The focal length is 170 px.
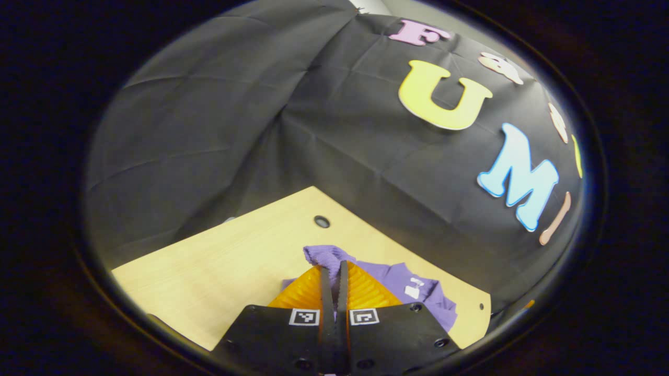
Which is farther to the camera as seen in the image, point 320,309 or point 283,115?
point 283,115

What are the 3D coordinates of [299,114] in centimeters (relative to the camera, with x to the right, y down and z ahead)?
(-17.1, -43.3, 72.8)

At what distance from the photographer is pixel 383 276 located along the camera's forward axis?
405 millimetres

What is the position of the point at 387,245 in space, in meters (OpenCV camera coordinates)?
(0.193, 0.219, 0.553)

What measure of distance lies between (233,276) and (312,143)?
657 mm

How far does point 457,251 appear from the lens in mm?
493

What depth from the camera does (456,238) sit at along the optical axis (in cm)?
48.8

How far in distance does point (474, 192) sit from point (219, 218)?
1342mm

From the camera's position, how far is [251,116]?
2.213 feet

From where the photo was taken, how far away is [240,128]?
0.673 meters

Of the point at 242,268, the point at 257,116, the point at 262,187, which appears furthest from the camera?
the point at 262,187

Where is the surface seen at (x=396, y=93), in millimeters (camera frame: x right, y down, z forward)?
(242, -432, 512)

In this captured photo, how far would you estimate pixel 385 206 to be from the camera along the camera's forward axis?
0.605 m

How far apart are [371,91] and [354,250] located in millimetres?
673

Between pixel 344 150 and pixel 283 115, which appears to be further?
pixel 283 115

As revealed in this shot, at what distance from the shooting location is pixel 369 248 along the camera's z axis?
50.3cm

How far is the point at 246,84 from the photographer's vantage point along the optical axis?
51.2cm

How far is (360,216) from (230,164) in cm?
72.3

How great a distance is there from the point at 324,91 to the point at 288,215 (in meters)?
0.640

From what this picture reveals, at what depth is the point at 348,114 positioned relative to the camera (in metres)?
0.617

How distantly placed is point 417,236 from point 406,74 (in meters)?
0.744

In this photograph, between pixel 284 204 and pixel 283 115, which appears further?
pixel 283 115

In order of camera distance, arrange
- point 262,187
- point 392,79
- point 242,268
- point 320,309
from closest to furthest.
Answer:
point 320,309
point 242,268
point 392,79
point 262,187
